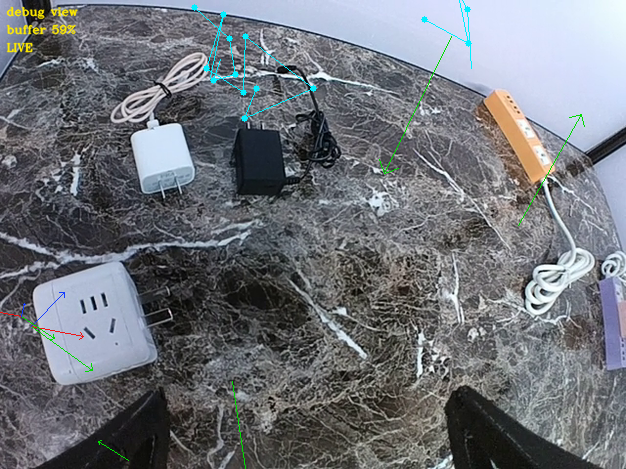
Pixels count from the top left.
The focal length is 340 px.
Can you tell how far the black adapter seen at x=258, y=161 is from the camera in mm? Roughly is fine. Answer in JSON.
{"value_mm": 250}
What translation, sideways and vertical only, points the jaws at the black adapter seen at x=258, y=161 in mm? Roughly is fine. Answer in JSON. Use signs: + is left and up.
{"left_mm": 38, "up_mm": 37}
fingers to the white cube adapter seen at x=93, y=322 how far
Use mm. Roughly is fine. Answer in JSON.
{"value_mm": 122}
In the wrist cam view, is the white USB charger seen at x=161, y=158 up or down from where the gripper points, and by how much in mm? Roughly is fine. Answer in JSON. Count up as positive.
{"up_mm": 47}
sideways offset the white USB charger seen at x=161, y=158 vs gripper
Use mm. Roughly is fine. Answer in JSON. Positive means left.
{"left_mm": 106}
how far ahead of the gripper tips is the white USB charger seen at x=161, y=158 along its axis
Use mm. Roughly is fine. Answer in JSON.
{"value_mm": 163}
